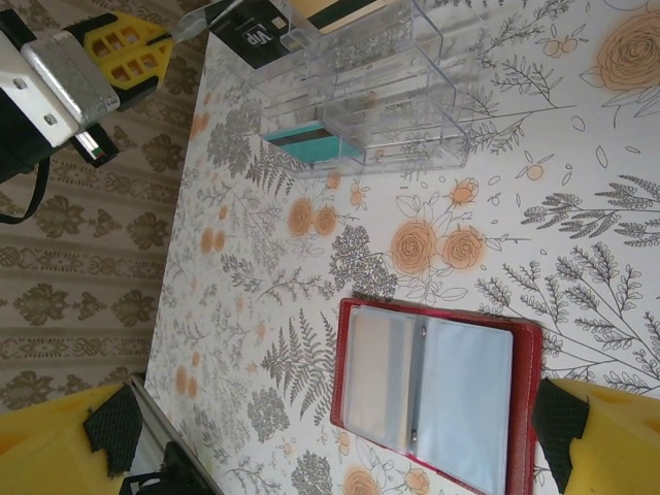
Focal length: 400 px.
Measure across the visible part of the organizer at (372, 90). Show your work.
Physical span: about 11.9 cm
Edge pixels: (355, 22), (356, 173)
Apparent span = sqrt((356 - 355)^2 + (173 - 22)^2) = 151 px
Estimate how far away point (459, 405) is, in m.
0.247
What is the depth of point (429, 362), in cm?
26.6
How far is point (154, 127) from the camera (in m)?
0.703
